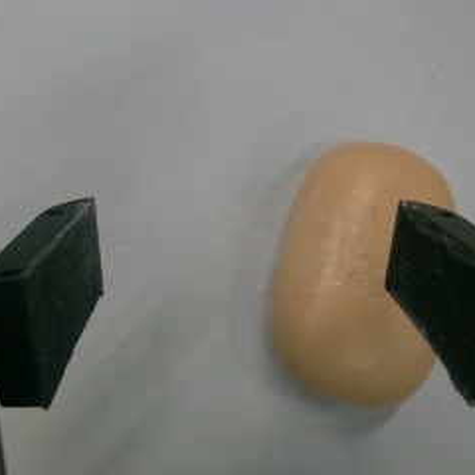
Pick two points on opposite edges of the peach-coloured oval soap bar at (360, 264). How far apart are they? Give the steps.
Actual size: about 8.8 cm
Endpoints: (345, 401), (375, 143)
Apparent size = sqrt((375 - 345)^2 + (401 - 143)^2) = 260 px
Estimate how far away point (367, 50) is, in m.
0.193
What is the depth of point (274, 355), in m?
0.150
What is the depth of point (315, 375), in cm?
13.2
